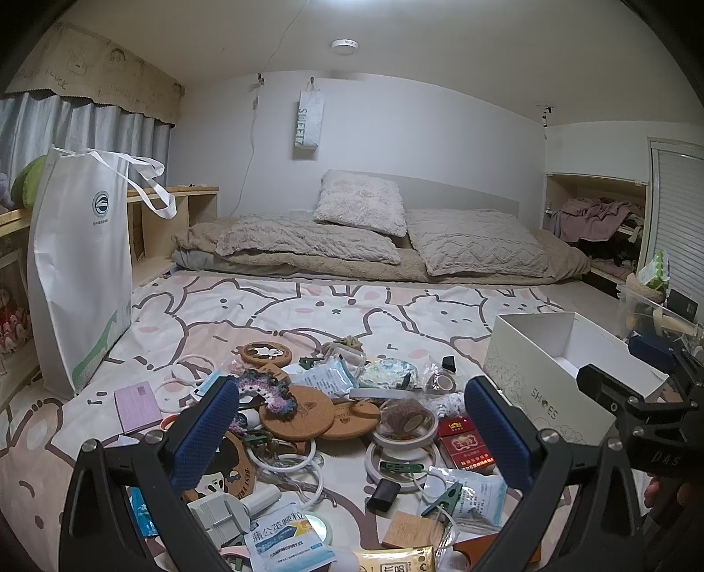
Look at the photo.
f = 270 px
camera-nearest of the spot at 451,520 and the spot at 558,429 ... The spot at 451,520.
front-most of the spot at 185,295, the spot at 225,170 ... The spot at 185,295.
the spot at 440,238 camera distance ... 102.9 cm.
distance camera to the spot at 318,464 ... 26.9 cm.
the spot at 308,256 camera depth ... 90.5 cm.
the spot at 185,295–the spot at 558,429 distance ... 85.3 cm.
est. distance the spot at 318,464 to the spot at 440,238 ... 96.8 cm.
